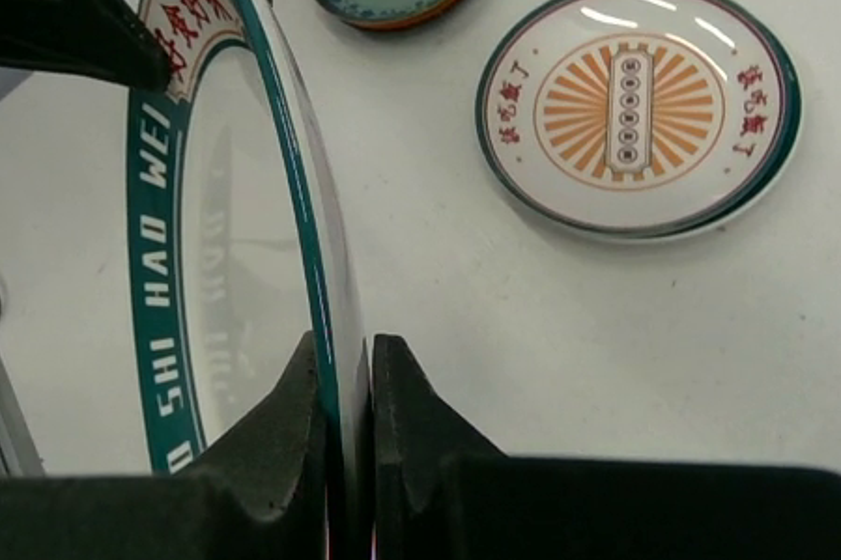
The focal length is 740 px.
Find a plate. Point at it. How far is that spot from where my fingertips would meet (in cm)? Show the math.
Where the fingertips would meet: at (346, 350), depth ~ 14.9 cm
Plate: at (640, 103), depth ~ 51.3 cm
Ahead = object depth - fingertip depth = 51.3 - 14.9 = 36.4 cm
Right of the fingertips ~ 20.1 cm
Down from the fingertips ~ -11.5 cm
Total distance = sqrt(ahead**2 + right**2 + down**2) = sqrt(36.4**2 + 20.1**2 + (-11.5)**2) = 43.1 cm
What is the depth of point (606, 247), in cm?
48.5
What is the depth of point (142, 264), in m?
0.25
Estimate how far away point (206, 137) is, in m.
0.22
